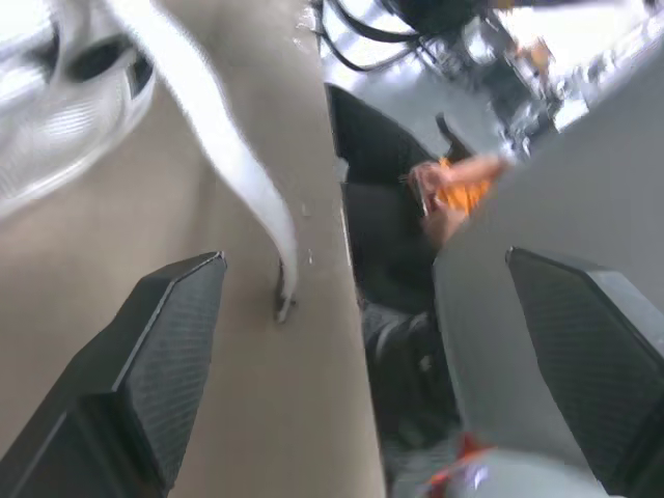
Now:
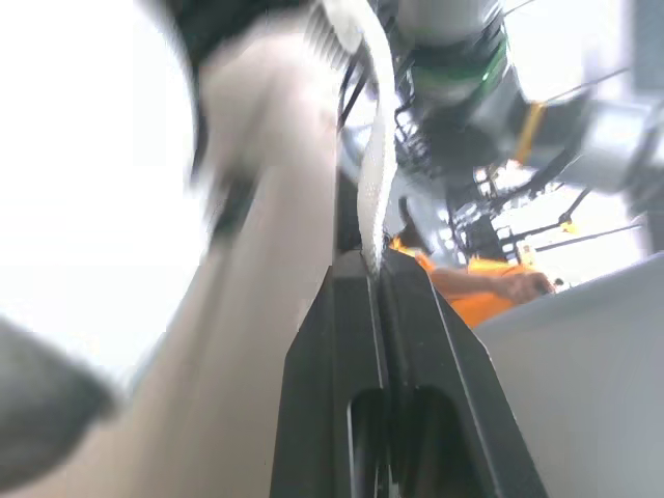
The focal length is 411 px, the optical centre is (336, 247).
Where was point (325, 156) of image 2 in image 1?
[310, 71]
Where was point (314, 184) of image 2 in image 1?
[303, 97]
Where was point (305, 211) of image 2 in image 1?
[297, 121]
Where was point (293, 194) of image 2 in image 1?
[279, 107]
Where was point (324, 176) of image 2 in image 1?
[313, 89]
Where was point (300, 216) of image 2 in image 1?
[292, 126]
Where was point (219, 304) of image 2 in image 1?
[217, 202]
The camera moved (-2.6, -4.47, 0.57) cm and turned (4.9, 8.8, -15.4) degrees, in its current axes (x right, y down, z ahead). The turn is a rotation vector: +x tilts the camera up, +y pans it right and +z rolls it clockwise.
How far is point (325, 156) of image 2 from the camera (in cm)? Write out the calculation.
In image 1: (310, 71)
Lens distortion: small
Corrected for the turn = (310, 71) rotated by (-4.9, -8.8, 15.4) degrees = (291, 100)
Disparity in y = 100 − 156 = -56 px
Pixels from centre = 100 − 247 = -147 px
Depth = (focal length × move down − pixels from centre × move ahead) / disparity = (411 × (-4.47) − (-147) × 0.57) / (-56) = (-1837.17 − (-83.79)) / (-56) = -1753.38 / (-56) = 31.3 cm
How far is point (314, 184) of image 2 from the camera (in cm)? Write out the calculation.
In image 1: (303, 97)
Lens distortion: small
Corrected for the turn = (303, 97) rotated by (-4.9, -8.8, 15.4) degrees = (277, 122)
Disparity in y = 122 − 184 = -62 px
Pixels from centre = 122 − 247 = -125 px
Depth = (focal length × move down − pixels from centre × move ahead) / disparity = (411 × (-4.47) − (-125) × 0.57) / (-62) = (-1837.17 − (-71.25)) / (-62) = -1765.92 / (-62) = 28.5 cm
